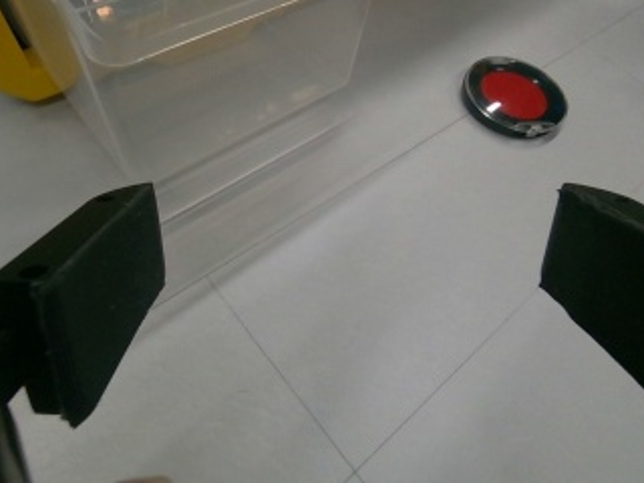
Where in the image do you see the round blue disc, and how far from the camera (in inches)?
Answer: I can't see the round blue disc here.
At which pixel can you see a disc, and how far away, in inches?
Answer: (514, 97), 9.9 inches
